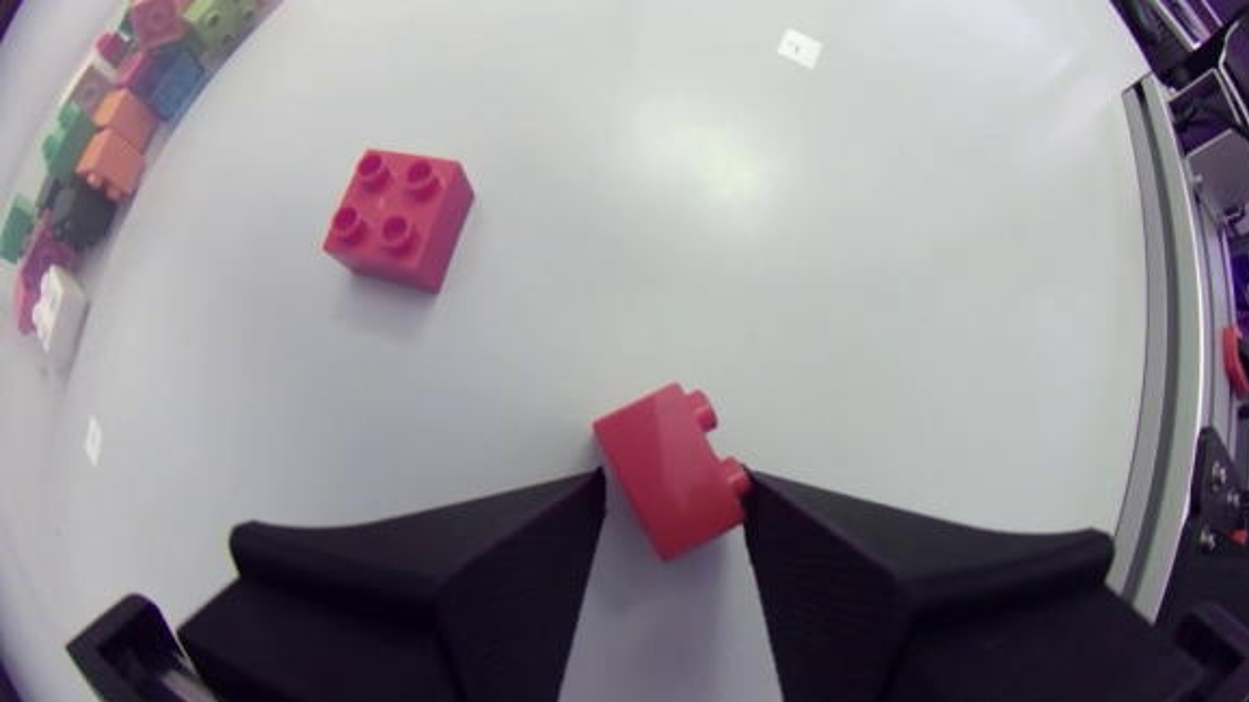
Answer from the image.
Width of the small red brick @ x=675, y=469 please. Measure in centimetres. Format: JSON
Answer:
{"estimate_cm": 2.0}
What's your best estimate of how long the small red brick @ x=675, y=469 is, in centimetres? Format: JSON
Answer:
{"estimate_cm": 3.2}
